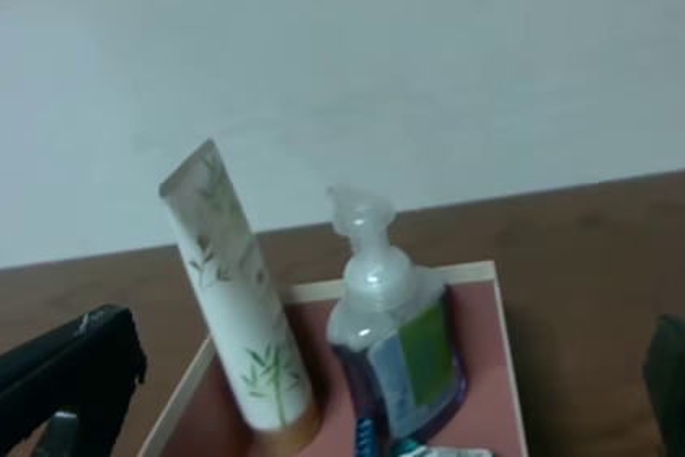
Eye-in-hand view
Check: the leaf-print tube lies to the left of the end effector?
yep
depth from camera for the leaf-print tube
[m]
Looks like 0.302 m.
